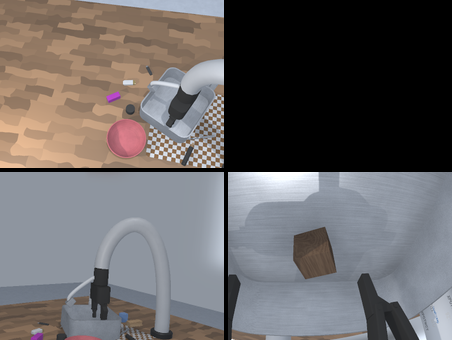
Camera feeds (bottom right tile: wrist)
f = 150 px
Prompt: What's the 3D distance the block at x=313, y=253 to the can at x=444, y=326 in inches? Round it. Return JSON.
Response: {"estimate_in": 6}

Prompt: Is the bin at x=303, y=188 or is the can at x=444, y=326 the farther one from the camera? Return JSON.
Response: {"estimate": "can"}

Prompt: Where along the depth axis is the point at x=408, y=282, counting from the camera in inches? Round it. Return JSON.
Response: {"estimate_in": 7}

Prompt: Estimate the real-world distance between the point at x=362, y=200 and the bin at x=303, y=188. (in inches) Round it. Return JSON.
Response: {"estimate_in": 2}

Prompt: I want to know how far the block at x=313, y=253 is from the camera. (in inches) Round it. Return JSON.
Response: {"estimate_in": 5}

Prompt: Taking 11 inches as the threshold, is the point at x=324, y=305 beyond it from the camera? Return JSON.
Response: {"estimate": false}

Prompt: Length of the straight line joining the point at x=303, y=308 and the point at x=408, y=282 in inches? Round it. Return JSON.
Response: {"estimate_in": 5}

